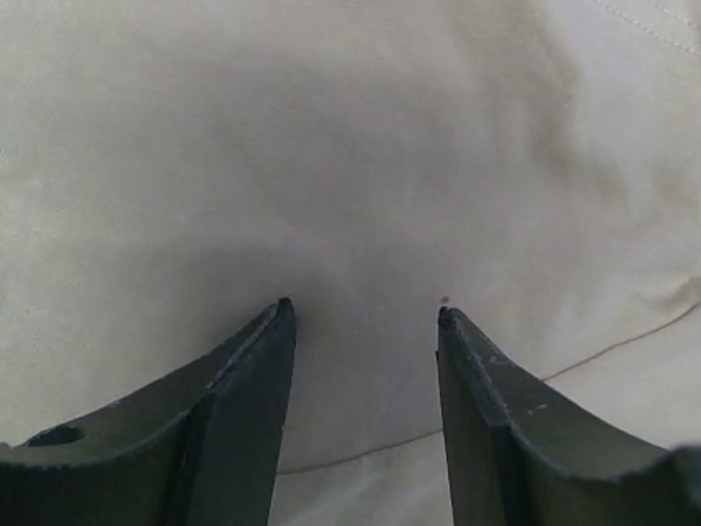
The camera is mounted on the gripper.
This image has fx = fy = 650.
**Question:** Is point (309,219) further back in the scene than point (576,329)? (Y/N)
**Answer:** N

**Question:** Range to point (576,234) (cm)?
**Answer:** 17.7

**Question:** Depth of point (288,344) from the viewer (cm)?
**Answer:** 14.6

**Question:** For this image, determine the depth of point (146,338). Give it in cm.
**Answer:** 14.6

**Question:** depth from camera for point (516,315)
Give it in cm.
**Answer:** 17.6

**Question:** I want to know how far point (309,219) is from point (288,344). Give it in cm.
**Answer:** 2.9

